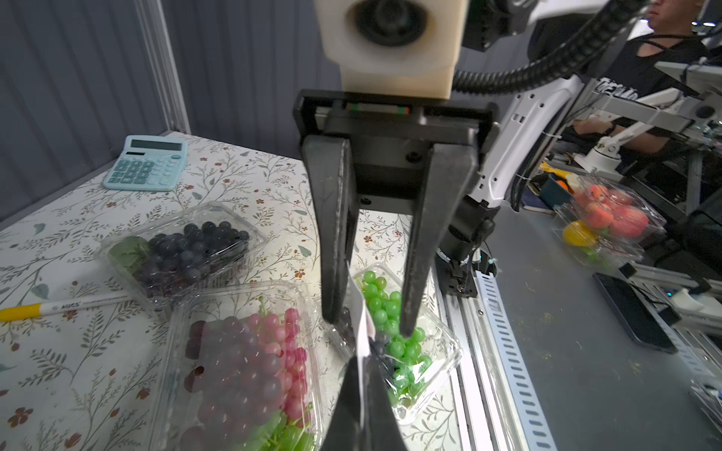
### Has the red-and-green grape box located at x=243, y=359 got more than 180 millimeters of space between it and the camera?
yes

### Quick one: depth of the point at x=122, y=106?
589 millimeters

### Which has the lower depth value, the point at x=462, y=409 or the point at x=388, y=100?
the point at x=388, y=100

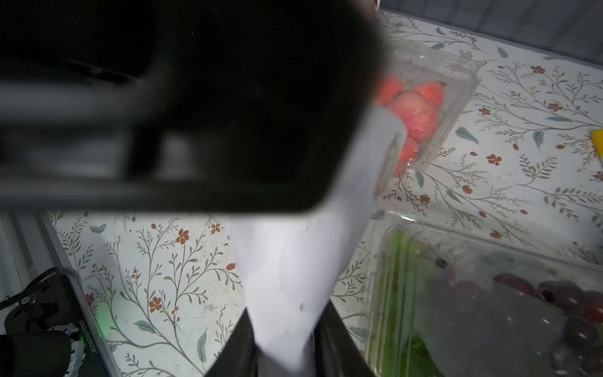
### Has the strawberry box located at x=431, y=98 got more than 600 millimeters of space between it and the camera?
no

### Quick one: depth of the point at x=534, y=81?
336 millimeters

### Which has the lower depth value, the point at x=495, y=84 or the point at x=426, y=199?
the point at x=426, y=199

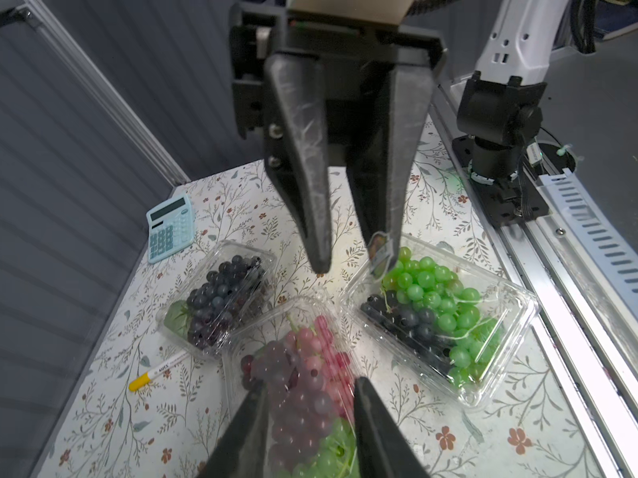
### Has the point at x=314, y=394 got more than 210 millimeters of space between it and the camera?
yes

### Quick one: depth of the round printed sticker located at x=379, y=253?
114 millimeters

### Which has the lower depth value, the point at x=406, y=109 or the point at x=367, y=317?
the point at x=406, y=109

